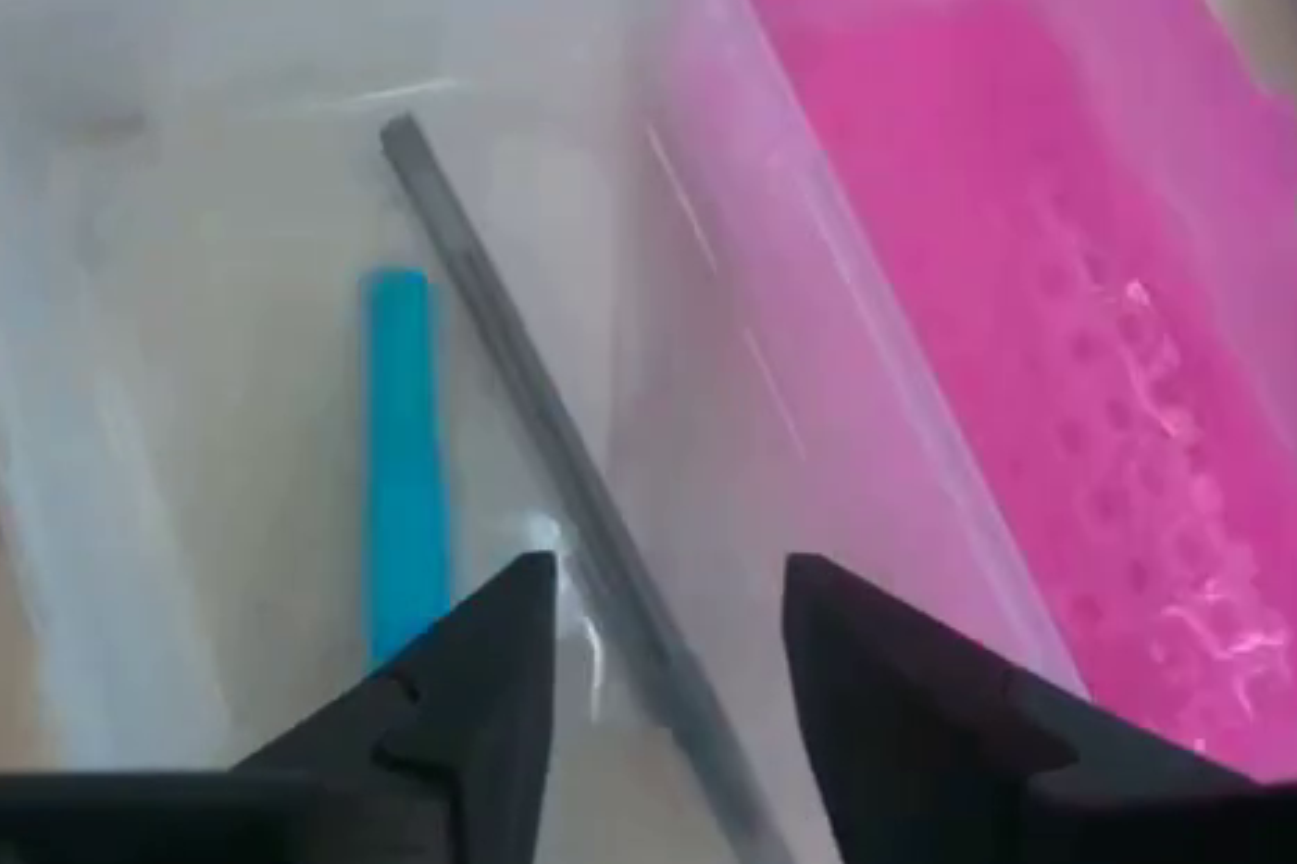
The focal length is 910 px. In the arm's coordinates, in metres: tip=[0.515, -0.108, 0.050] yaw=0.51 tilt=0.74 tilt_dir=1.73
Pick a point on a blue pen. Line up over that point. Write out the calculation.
Blue pen: pixel (412, 457)
Spot straight below the gripper: (550, 636)
Gap right in the image: about -0.027 m
Gap up in the image: about 0.027 m
Image right, in the arm's axes = (cos(yaw), sin(yaw)) = (cos(0.51), sin(0.51)) = (0.873, 0.488)
Image up, in the arm's axes = (-sin(yaw), cos(yaw)) = (-0.488, 0.873)
Move = gap right * image right + gap up * image up = -0.027 * (0.873, 0.488) + 0.027 * (-0.488, 0.873) = (-0.037, 0.010) m
New position = tip + move = (0.515, -0.108) + (-0.037, 0.010) = (0.478, -0.098) m
Length of the move = sqrt((-0.037)^2 + 0.010^2) = 0.038 m
Lined up already (within 0.02 m)? 0.038 >= 0.02, so no
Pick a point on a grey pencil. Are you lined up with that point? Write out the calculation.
Grey pencil: pixel (570, 495)
Spot straight below the gripper: (550, 636)
Gap right in the image: about 0.003 m
Gap up in the image: about 0.026 m
Image right, in the arm's axes = (cos(yaw), sin(yaw)) = (cos(0.51), sin(0.51)) = (0.873, 0.488)
Image up, in the arm's axes = (-sin(yaw), cos(yaw)) = (-0.488, 0.873)
Move = gap right * image right + gap up * image up = 0.003 * (0.873, 0.488) + 0.026 * (-0.488, 0.873) = (-0.010, 0.024) m
New position = tip + move = (0.515, -0.108) + (-0.010, 0.024) = (0.505, -0.084) m
Length of the move = sqrt((-0.010)^2 + 0.024^2) = 0.026 m
Lined up (within 0.02 m)? 0.026 >= 0.02, so no
